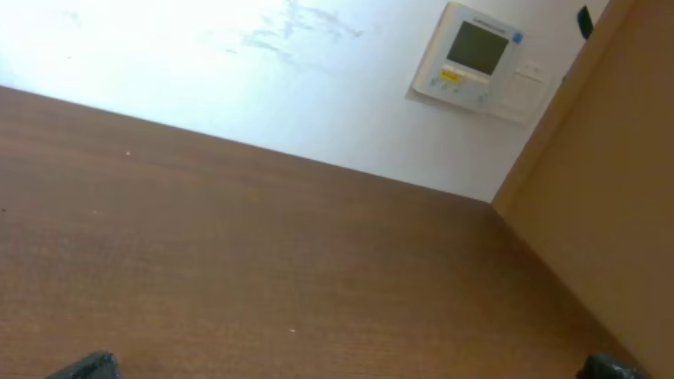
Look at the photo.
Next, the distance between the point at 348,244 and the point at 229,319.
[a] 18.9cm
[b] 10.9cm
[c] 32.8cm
a
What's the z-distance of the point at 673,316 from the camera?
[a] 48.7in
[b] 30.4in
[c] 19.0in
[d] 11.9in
c
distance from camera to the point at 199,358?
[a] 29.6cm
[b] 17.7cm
a
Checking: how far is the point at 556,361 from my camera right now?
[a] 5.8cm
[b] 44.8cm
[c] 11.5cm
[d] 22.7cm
b
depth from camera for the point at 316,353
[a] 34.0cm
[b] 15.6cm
a
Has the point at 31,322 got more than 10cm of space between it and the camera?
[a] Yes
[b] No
a
